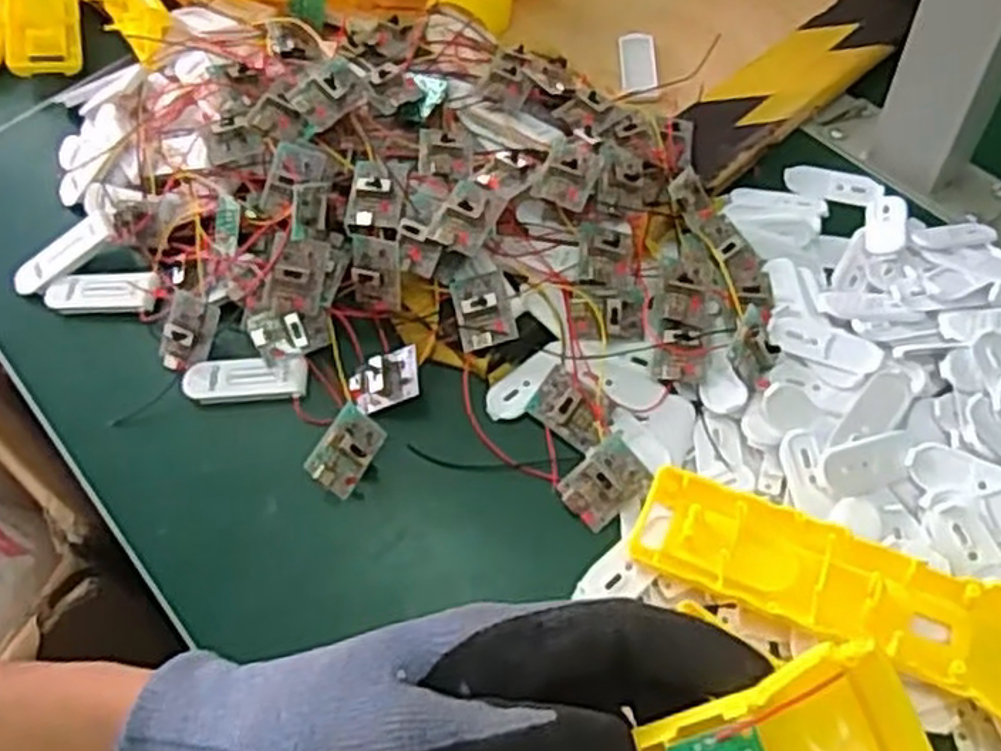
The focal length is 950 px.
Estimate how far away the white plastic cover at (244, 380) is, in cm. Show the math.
Edges: (180, 384), (308, 376)
Physical size: about 6.2 cm
Size in the image = sqrt((308 - 180)^2 + (384 - 376)^2) = 128 px
Distance = focal length * physical size / size in the image = 950 * 6.2 / 128 = 46.0 cm
